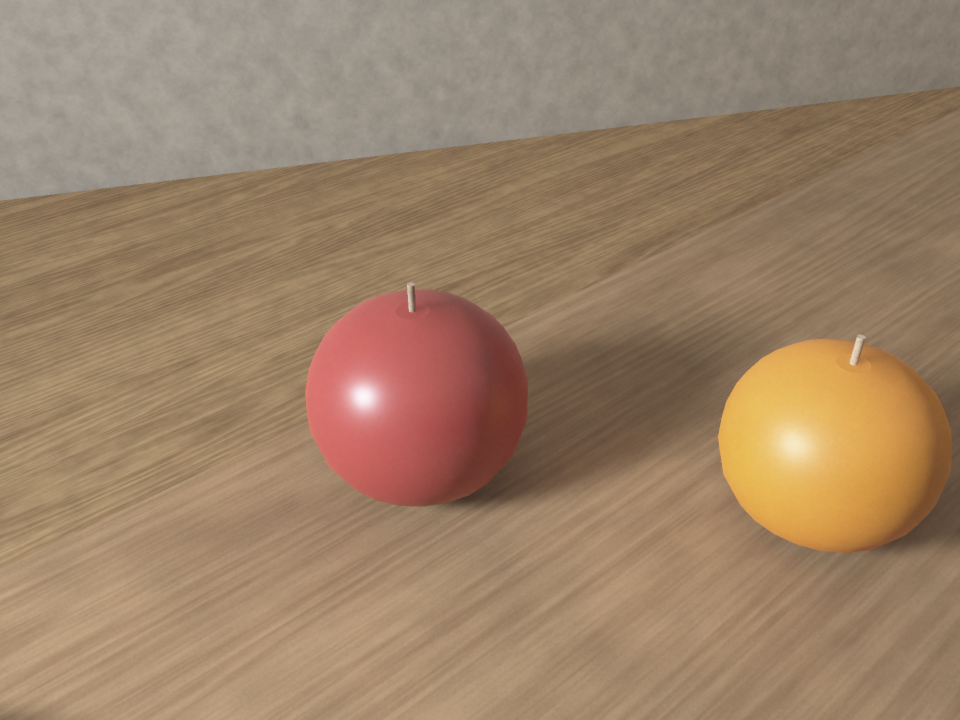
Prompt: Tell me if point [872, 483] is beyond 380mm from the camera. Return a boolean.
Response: false

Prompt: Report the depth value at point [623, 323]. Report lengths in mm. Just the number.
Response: 422

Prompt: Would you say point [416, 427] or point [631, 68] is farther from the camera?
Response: point [631, 68]

